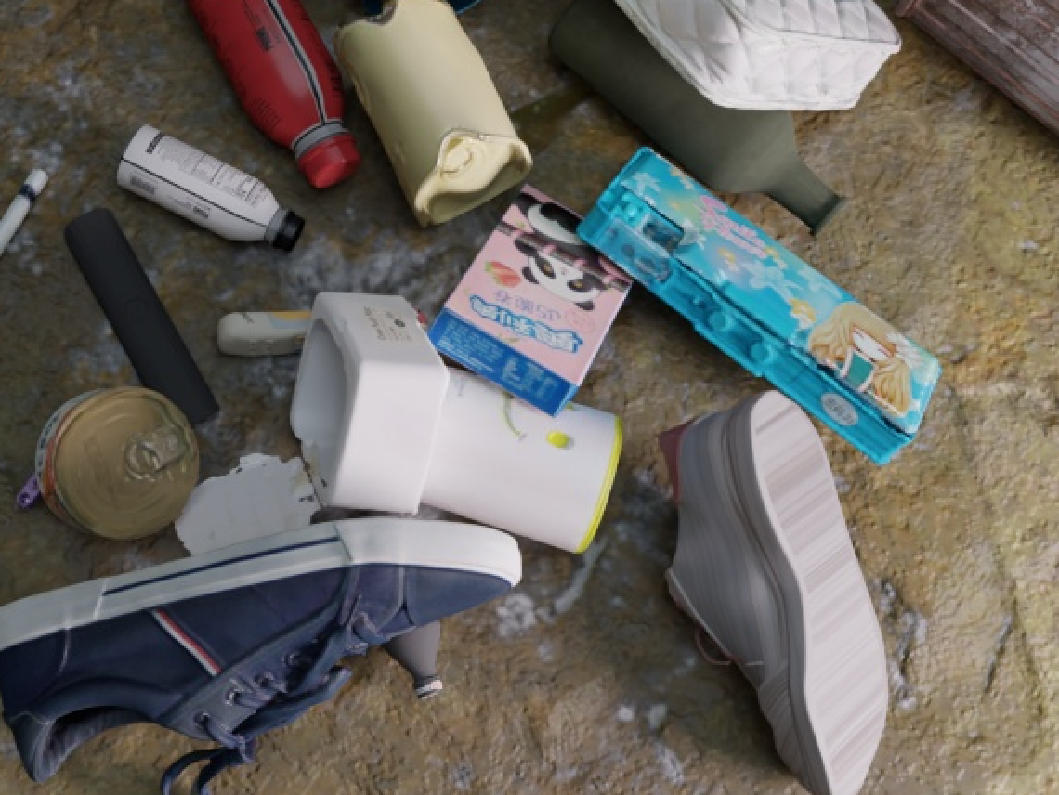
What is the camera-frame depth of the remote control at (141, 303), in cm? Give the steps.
Edges: (81, 214), (198, 426)
Physical size parallel to the image plane ~ 14.5 cm
Size in the image = sqrt((198 - 81)**2 + (426 - 214)**2) = 242 px
Focal length ~ 1700 px
Depth = focal length * physical size / size in the image = 1700 * 14.5 / 242 = 101.9 cm
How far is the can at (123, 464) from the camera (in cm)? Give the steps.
Edges: (35, 463), (199, 463)
Physical size parallel to the image plane ~ 9.3 cm
Size in the image = 199 - 35 = 164 px
Depth = focal length * physical size / size in the image = 1700 * 9.3 / 164 = 96.4 cm
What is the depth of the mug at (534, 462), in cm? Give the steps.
Edges: (436, 435), (613, 485)
Physical size parallel to the image plane ~ 10.5 cm
Size in the image = sqrt((613 - 436)**2 + (485 - 435)**2) = 184 px
Depth = focal length * physical size / size in the image = 1700 * 10.5 / 184 = 97.0 cm
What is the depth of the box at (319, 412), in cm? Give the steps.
Edges: (364, 294), (196, 555)
Physical size parallel to the image plane ~ 17.5 cm
Size in the image = sqrt((364 - 196)**2 + (555 - 294)**2) = 310 px
Depth = focal length * physical size / size in the image = 1700 * 17.5 / 310 = 96.0 cm
